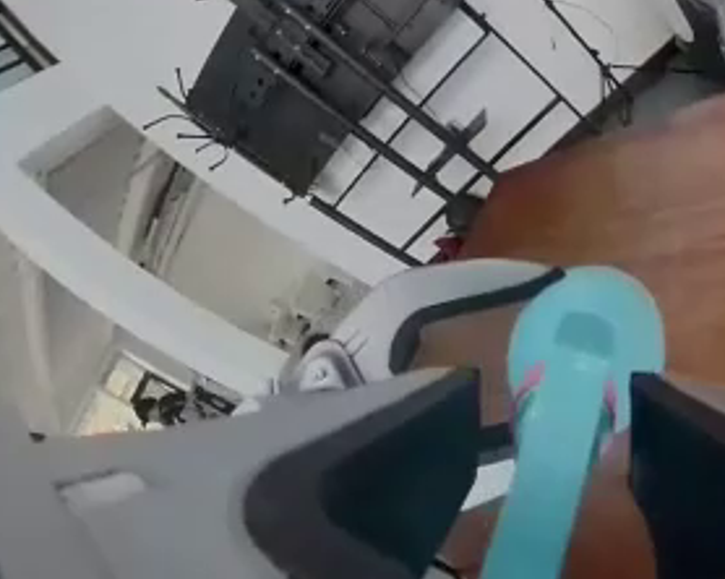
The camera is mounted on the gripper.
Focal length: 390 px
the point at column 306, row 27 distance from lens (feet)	4.1
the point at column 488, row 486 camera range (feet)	0.6
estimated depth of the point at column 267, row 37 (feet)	4.4
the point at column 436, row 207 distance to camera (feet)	6.4
